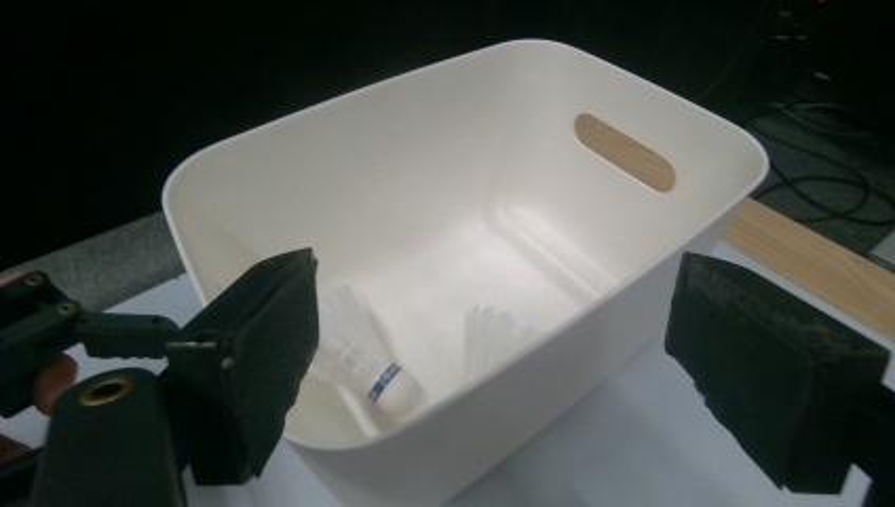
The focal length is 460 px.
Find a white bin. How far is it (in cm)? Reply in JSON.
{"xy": [440, 180], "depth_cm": 34.7}
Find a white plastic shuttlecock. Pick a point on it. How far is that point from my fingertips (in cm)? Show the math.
Where the fingertips would meet: pixel (483, 279), depth ≈ 11.2 cm
White plastic shuttlecock: pixel (353, 364), depth ≈ 30.7 cm
Forward = object depth − fingertip depth = 30.7 − 11.2 = 19.5 cm
Right of the fingertips ≈ -7.1 cm
Down from the fingertips ≈ 6.8 cm
Distance = √(forward² + right² + down²) = √(19.5² + (-7.1)² + 6.8²) = 21.8 cm
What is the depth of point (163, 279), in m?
1.134
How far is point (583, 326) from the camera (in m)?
0.169
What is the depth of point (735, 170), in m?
0.236
